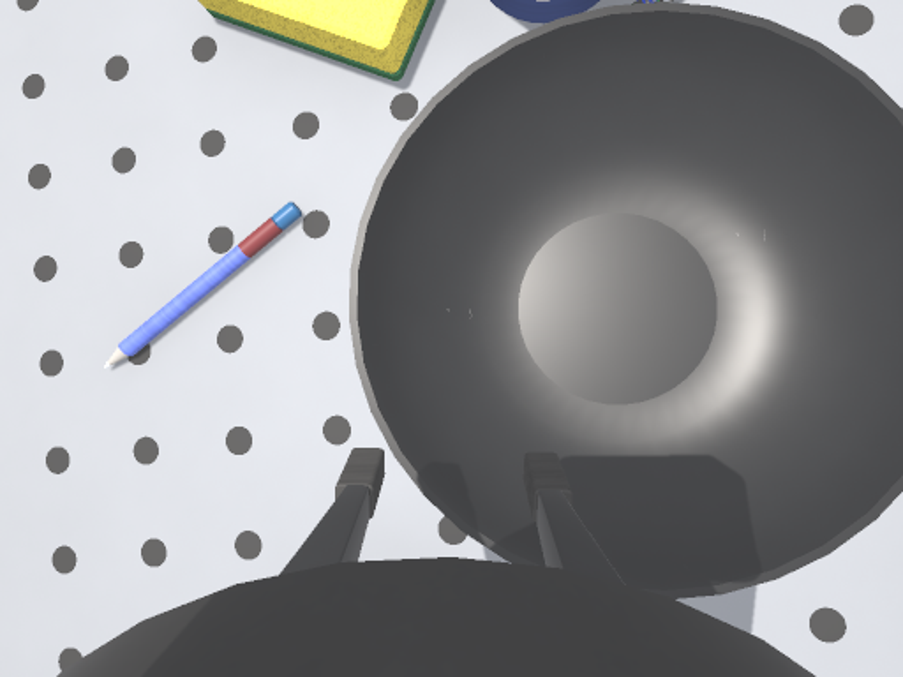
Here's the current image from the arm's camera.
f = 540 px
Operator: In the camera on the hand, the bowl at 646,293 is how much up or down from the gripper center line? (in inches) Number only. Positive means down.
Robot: -1.2
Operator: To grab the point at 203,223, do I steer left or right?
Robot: left
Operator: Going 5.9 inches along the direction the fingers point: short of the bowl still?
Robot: no
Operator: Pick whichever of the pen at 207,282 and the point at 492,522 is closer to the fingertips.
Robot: point at 492,522
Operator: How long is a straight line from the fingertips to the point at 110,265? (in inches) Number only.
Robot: 8.7
